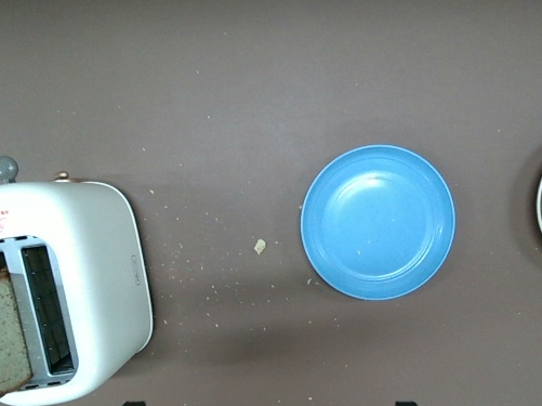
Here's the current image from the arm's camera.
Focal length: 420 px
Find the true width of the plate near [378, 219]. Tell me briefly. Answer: Approximately 197 mm.
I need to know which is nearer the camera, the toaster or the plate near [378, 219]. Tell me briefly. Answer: The toaster is closer to the camera.
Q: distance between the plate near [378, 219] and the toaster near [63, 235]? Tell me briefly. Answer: About 362 mm, straight-line.
